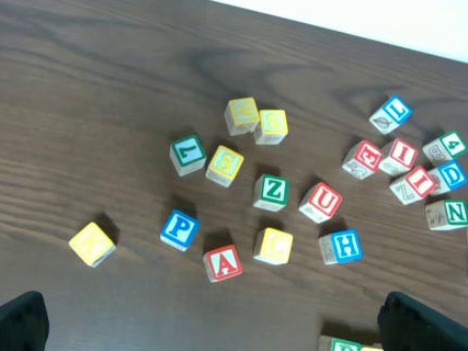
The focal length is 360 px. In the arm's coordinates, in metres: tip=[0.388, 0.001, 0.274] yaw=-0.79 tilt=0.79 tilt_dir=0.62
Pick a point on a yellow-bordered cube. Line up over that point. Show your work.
Yellow-bordered cube: at (275, 240)
Where the gripper would land: (164, 305)
Offset right in the image ~ 0.107 m
Offset up in the image ~ 0.064 m
Image right, in the arm's axes = (cos(yaw), sin(yaw)) = (cos(-0.79), sin(-0.79)) = (0.704, -0.710)
Image up, in the arm's axes = (-sin(yaw), cos(yaw)) = (0.710, 0.704)
Move = offset right * image right + offset up * image up = 0.107 * (0.704, -0.710) + 0.064 * (0.710, 0.704) = (0.121, -0.031) m
New position = tip + move = (0.388, 0.001) + (0.121, -0.031) = (0.509, -0.030) m
Length of the move = sqrt(0.121**2 + (-0.031)**2) = 0.125 m
Already lined up (within 0.02 m)? 0.125 >= 0.02, so no
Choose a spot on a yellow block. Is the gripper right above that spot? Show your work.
Yellow block: at (272, 116)
Where the gripper would land: (164, 305)
Offset right in the image ~ 0.108 m
Offset up in the image ~ 0.204 m
Image right, in the arm's axes = (cos(yaw), sin(yaw)) = (cos(-0.79), sin(-0.79)) = (0.704, -0.710)
Image up, in the arm's axes = (-sin(yaw), cos(yaw)) = (0.710, 0.704)
Move = offset right * image right + offset up * image up = 0.108 * (0.704, -0.710) + 0.204 * (0.710, 0.704) = (0.221, 0.067) m
New position = tip + move = (0.388, 0.001) + (0.221, 0.067) = (0.609, 0.068) m
Length of the move = sqrt(0.221**2 + 0.067**2) = 0.231 m
Lined up (within 0.02 m)? 0.231 >= 0.02, so no
